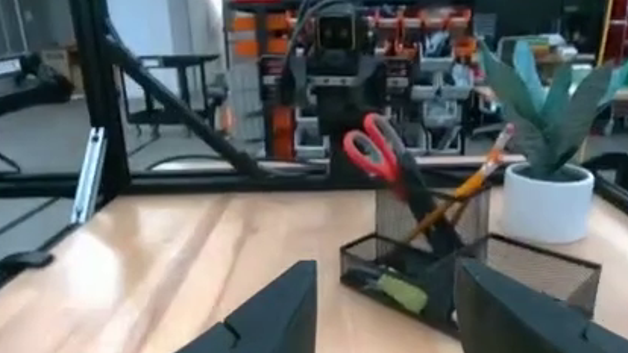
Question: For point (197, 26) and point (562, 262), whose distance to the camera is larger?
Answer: Point (197, 26)

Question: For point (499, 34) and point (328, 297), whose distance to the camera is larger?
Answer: Point (499, 34)

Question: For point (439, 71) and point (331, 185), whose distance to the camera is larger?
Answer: Point (439, 71)

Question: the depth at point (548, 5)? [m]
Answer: 4.32 metres

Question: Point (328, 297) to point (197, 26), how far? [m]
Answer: 4.96 metres

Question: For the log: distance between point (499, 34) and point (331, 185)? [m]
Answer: 4.19 metres

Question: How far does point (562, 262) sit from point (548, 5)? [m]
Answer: 4.63 metres

